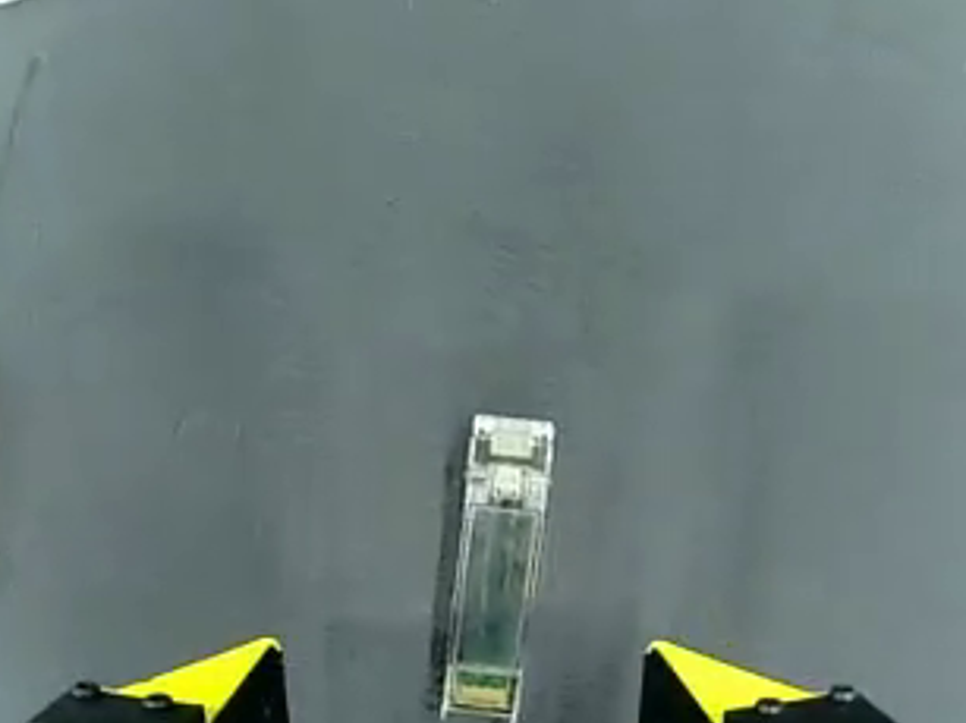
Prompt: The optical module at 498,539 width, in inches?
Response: 0.6 in

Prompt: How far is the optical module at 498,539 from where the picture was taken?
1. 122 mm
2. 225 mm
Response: 1.

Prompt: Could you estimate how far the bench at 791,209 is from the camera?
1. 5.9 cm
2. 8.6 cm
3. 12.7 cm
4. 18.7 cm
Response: 3.

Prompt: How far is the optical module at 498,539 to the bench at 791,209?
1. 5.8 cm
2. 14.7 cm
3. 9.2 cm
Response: 3.

